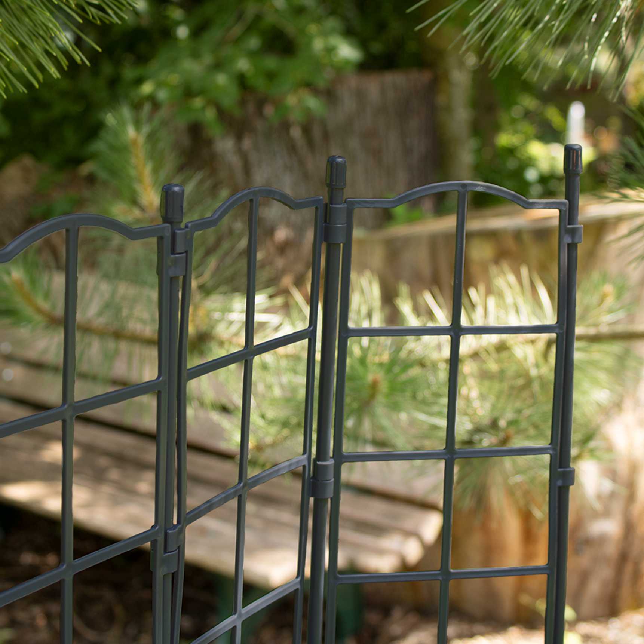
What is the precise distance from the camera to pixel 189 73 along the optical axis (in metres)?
3.16

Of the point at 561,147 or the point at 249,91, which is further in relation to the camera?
the point at 561,147

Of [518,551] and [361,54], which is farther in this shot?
[361,54]

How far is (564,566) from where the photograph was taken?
1.51m

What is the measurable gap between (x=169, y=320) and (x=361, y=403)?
745mm

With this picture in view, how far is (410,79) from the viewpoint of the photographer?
4.00m

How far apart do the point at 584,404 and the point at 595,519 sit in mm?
603

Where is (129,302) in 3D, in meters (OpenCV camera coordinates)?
(-0.49, -0.05, 2.08)

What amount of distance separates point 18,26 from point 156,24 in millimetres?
2745

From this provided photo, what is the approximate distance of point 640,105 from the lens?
425 centimetres

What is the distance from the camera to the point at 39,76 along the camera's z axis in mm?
1165

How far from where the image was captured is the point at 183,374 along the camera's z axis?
115 cm

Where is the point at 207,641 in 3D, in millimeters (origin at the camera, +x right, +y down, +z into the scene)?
(-176, 488, 1233)

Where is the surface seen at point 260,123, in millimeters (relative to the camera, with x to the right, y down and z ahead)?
(-271, -875, 3555)

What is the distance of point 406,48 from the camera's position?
4.23m

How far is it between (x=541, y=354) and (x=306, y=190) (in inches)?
80.8

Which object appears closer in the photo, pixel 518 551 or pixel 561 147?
pixel 518 551

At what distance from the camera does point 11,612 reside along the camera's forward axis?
268 cm

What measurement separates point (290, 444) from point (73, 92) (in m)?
2.51

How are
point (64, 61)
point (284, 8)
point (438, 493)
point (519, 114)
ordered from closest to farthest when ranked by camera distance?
point (64, 61), point (438, 493), point (284, 8), point (519, 114)

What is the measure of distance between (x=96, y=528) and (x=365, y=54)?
2831mm

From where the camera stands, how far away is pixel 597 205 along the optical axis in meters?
2.52

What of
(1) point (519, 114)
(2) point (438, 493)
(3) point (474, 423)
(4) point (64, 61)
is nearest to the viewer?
(4) point (64, 61)
